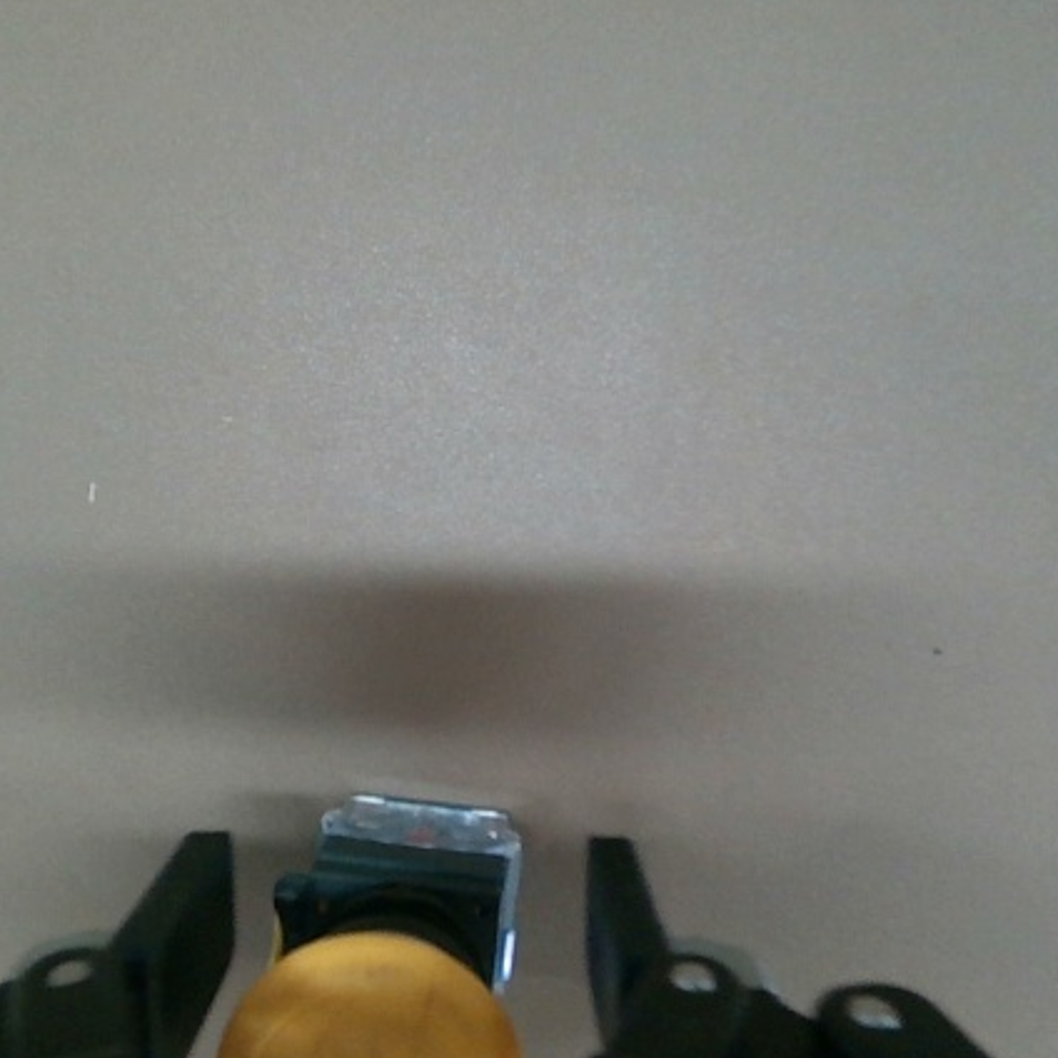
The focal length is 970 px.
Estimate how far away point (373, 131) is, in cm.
18.9
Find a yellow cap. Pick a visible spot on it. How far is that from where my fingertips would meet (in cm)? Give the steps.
Where the fingertips would meet: at (416, 887), depth ≈ 16.4 cm
Yellow cap: at (365, 1031), depth ≈ 11.6 cm
Forward = object depth − fingertip depth = 11.6 − 16.4 = -4.8 cm
Right of the fingertips ≈ -0.3 cm
Down from the fingertips ≈ 0.0 cm
Total distance = √(forward² + right² + down²) = √((-4.8)² + (-0.3)² + 0.0²) = 4.8 cm
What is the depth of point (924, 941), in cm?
19.2
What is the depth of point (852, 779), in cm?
19.1
